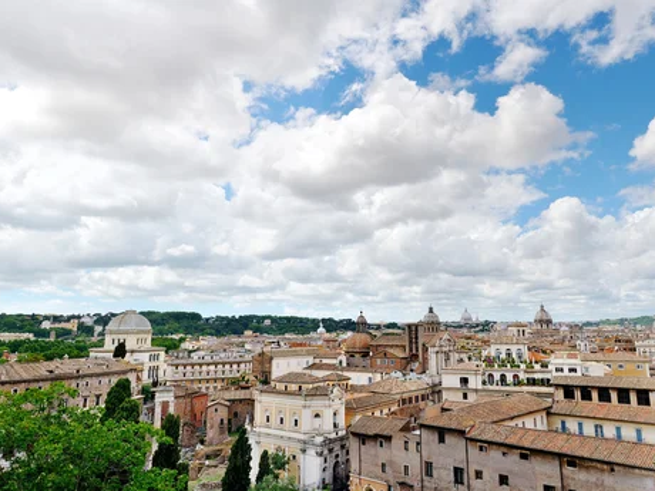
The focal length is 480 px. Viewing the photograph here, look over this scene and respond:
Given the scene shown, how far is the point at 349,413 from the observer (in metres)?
53.3

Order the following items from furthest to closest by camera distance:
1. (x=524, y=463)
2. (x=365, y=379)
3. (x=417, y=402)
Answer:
(x=365, y=379)
(x=417, y=402)
(x=524, y=463)

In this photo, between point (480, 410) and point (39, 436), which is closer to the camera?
point (39, 436)

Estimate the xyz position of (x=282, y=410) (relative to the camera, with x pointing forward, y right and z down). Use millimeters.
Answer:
(52819, -4777, 17979)

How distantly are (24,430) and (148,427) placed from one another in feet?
16.6

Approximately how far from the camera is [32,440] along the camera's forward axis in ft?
75.0

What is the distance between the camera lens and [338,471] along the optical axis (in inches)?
1980

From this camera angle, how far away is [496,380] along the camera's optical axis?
56884 millimetres

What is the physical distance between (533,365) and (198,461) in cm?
4319

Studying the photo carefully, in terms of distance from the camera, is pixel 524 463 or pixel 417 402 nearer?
pixel 524 463

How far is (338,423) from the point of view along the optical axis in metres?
51.5

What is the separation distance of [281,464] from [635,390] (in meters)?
33.5

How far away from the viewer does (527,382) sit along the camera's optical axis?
181 feet

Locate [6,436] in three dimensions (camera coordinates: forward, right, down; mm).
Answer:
(21698, -13733, 8220)

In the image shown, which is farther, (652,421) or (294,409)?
(294,409)

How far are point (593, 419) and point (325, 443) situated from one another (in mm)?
25132

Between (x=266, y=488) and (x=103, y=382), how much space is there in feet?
139

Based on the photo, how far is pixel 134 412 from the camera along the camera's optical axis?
1968 inches

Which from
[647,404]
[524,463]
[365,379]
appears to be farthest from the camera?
[365,379]

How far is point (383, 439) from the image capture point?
4336 centimetres

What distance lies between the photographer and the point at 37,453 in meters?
21.3

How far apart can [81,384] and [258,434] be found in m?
29.3

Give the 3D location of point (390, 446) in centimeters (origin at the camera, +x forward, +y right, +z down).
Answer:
(4257, 568, 1787)
